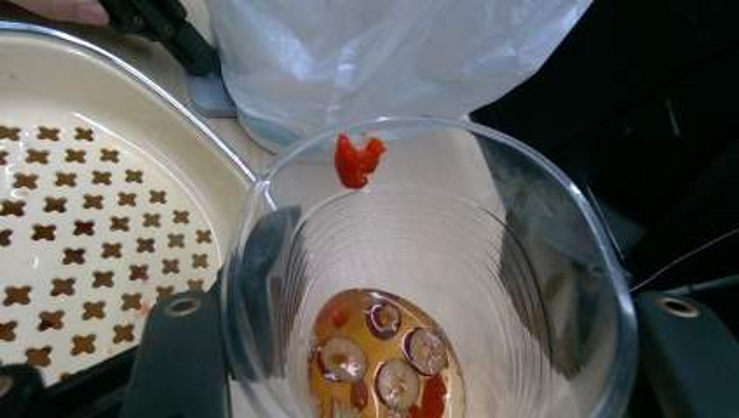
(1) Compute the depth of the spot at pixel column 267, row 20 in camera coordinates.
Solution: about 234 millimeters
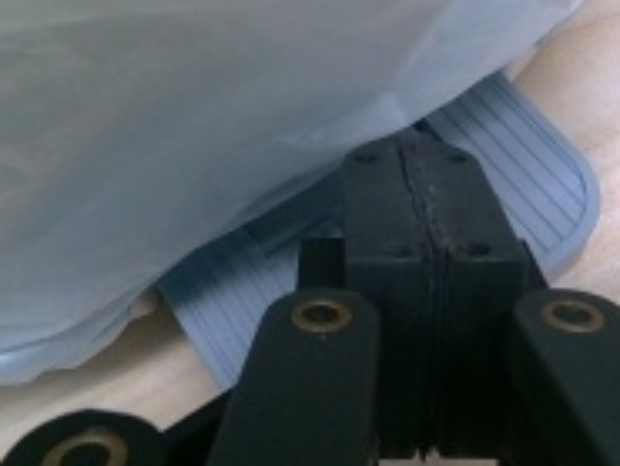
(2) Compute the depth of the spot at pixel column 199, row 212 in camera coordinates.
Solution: about 97 millimeters
